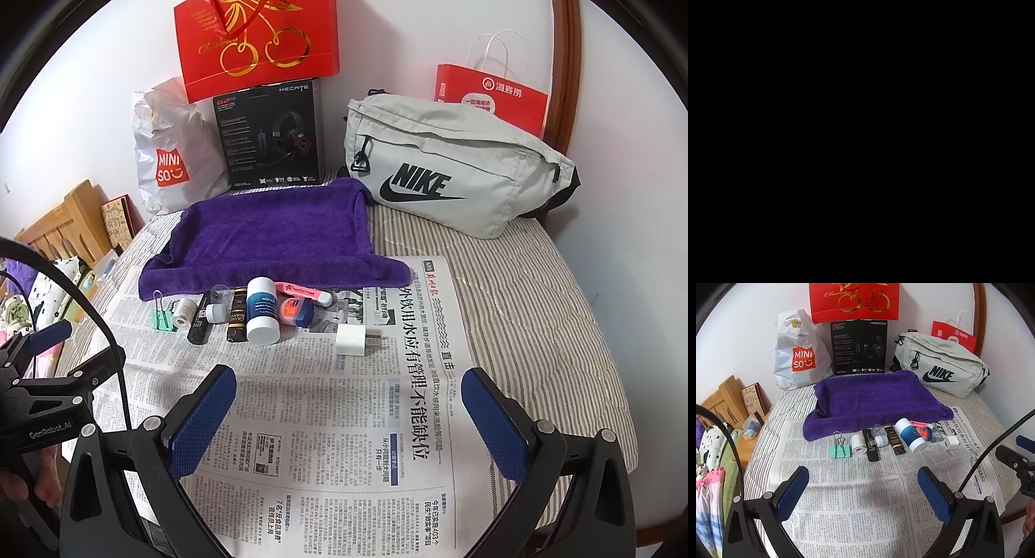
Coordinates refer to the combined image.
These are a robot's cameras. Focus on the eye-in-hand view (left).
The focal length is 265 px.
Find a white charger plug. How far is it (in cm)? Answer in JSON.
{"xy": [352, 340], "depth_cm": 25.5}
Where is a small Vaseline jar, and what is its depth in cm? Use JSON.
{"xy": [296, 312], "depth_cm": 28.4}
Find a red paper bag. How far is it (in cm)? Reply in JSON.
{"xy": [490, 97], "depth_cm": 34.7}
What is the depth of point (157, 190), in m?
0.443
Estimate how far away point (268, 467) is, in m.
0.188
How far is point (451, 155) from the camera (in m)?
0.344
